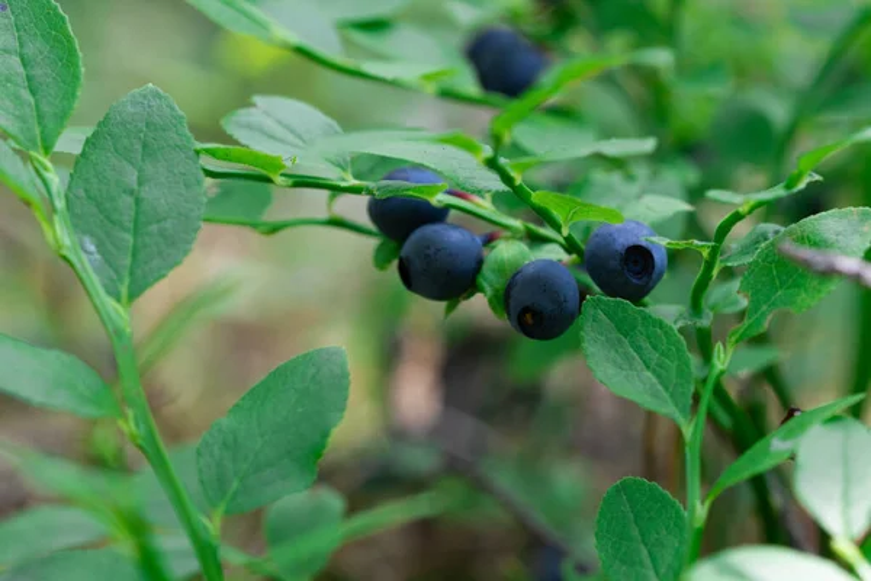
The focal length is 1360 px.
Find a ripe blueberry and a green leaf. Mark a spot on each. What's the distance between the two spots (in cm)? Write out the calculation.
Ripe blueberry: pixel (440, 262), depth: about 12.5 cm
Green leaf: pixel (137, 193), depth: about 11.9 cm
Gap across the image: about 2.7 cm
Depth gap = 12.5 - 11.9 = 0.6 cm
Total distance = sqrt(gap across the image^2 + depth gap^2) = sqrt(2.7^2 + 0.6^2) = 2.8 cm
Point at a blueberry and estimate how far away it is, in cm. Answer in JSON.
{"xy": [405, 208], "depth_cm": 13.0}
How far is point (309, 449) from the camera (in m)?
0.12
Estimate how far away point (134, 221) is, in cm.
11.9
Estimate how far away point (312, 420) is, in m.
0.12
